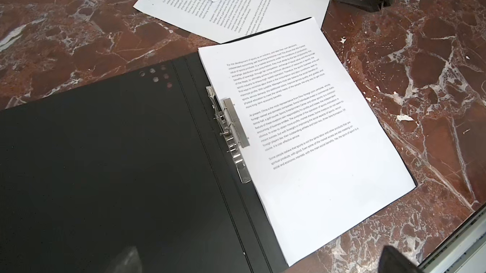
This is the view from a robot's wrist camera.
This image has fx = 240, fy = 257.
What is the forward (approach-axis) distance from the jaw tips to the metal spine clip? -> 25 cm
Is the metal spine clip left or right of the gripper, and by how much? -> 4 cm to the left
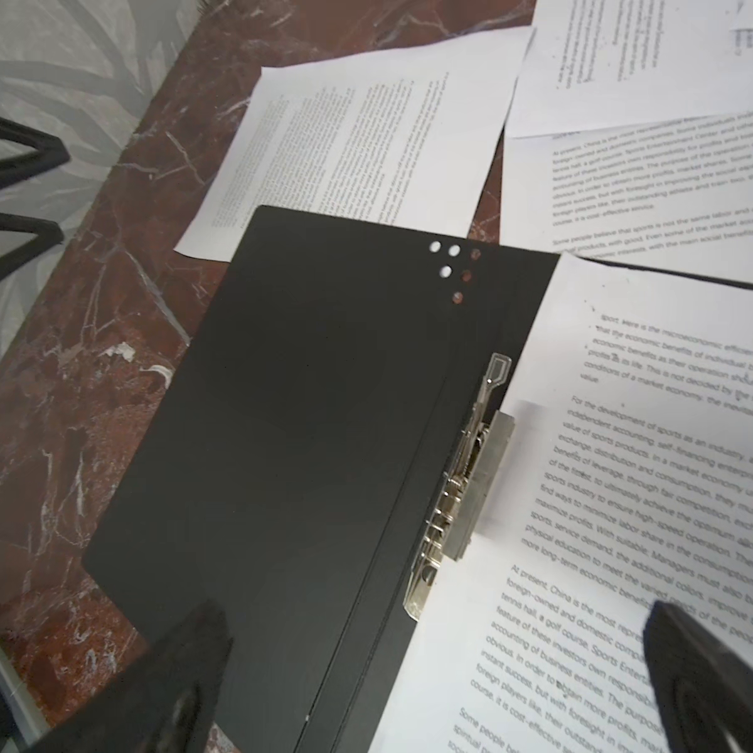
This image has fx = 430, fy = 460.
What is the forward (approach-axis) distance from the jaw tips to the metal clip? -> 11 cm
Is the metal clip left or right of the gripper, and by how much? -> 3 cm to the right
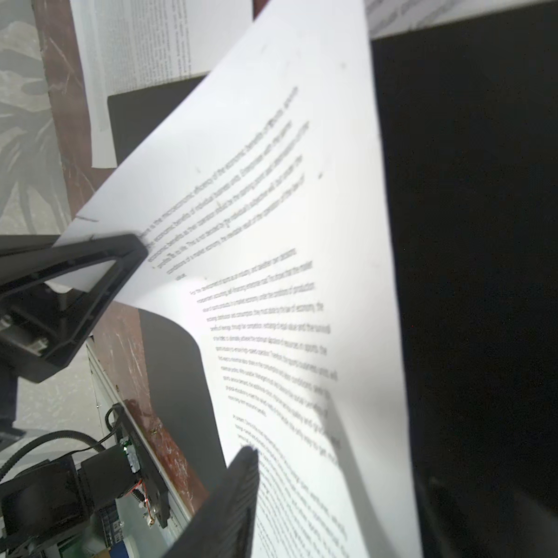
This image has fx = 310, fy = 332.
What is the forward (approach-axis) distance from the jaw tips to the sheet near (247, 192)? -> 6 cm
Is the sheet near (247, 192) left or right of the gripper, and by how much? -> 3 cm to the left
